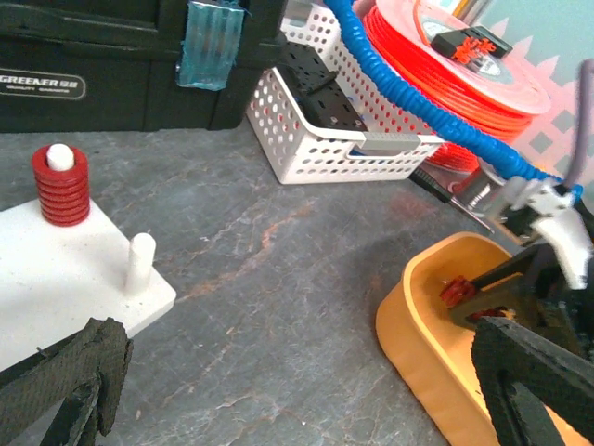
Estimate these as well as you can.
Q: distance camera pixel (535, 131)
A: 66 cm
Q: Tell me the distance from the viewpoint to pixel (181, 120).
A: 37 cm
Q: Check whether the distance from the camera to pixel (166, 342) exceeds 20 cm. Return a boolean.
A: true
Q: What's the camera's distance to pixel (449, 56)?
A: 48 cm
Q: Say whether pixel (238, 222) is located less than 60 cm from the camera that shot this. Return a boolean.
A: true
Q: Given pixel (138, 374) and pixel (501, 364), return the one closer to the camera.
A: pixel (501, 364)
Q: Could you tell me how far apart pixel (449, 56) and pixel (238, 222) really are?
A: 37 cm
